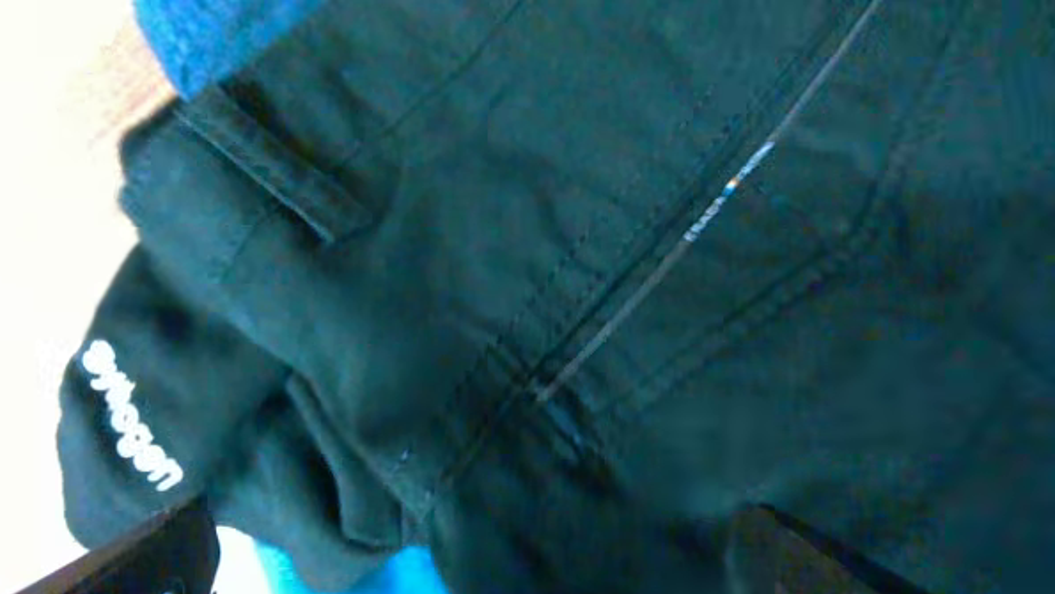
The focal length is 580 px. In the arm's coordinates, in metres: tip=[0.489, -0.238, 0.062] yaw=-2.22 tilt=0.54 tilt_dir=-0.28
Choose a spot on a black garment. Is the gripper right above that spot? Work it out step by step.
Black garment: pixel (414, 203)
Going straight down, the gripper lands at: (527, 473)
Offset right in the picture ≈ -0.029 m
Offset up in the picture ≈ 0.067 m
Picture right, in the arm's axes = (cos(yaw), sin(yaw)) = (cos(-2.22), sin(-2.22)) = (-0.605, -0.797)
Picture up, in the arm's axes = (-sin(yaw), cos(yaw)) = (0.797, -0.605)
Move = offset right × picture right + offset up × picture up = -0.029 × (-0.605, -0.797) + 0.067 × (0.797, -0.605) = (0.071, -0.017) m
Goal = tip + move = (0.489, -0.238) + (0.071, -0.017) = (0.560, -0.255) m
Distance to move = √(0.071² + (-0.017)²) = 0.073 m
Lined up (within 0.02 m)? 0.073 ≥ 0.02, so no
